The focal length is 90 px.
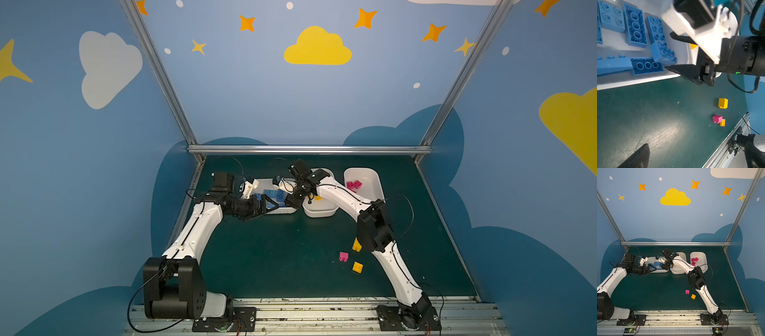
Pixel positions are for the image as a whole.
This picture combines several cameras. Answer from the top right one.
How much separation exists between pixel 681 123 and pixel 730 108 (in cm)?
34.1

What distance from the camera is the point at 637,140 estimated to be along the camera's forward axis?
218mm

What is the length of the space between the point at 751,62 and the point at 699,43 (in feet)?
0.28

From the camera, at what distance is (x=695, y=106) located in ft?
1.07

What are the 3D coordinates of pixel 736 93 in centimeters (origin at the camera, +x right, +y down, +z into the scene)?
(36.3, 6.0, 55.4)

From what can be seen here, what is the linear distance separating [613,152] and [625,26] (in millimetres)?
225

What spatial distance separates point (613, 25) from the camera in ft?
0.64

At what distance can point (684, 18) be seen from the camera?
0.09 meters

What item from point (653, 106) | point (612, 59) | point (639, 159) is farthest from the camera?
point (653, 106)

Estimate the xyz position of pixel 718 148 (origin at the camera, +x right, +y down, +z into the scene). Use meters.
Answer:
(0.175, 0.282, 0.400)

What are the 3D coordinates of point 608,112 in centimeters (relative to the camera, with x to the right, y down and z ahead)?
(-13.0, 4.9, 19.6)

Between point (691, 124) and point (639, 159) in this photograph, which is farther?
point (691, 124)

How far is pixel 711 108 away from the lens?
15.08 inches

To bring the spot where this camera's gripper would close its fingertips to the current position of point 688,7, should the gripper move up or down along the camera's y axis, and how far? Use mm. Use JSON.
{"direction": "up", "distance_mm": 114}

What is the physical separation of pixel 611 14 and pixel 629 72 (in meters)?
0.09

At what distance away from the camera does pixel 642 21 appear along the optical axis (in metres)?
0.22

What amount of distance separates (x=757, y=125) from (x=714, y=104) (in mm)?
549

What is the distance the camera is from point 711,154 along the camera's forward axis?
14.52 inches

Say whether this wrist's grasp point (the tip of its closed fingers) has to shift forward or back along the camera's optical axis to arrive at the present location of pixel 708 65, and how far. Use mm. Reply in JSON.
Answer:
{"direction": "forward", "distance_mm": 58}

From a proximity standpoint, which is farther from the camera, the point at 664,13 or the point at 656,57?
the point at 656,57

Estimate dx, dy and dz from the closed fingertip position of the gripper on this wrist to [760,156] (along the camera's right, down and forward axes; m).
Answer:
(0.045, -0.005, -0.030)

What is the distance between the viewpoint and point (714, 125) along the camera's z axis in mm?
388

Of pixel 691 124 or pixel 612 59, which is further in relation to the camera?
pixel 691 124

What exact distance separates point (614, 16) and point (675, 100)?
0.20 metres

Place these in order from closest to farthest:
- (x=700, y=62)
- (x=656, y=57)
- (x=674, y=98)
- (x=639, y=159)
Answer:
(x=639, y=159), (x=700, y=62), (x=656, y=57), (x=674, y=98)

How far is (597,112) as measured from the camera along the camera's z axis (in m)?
0.19

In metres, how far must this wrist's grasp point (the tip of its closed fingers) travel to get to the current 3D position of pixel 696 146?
0.28
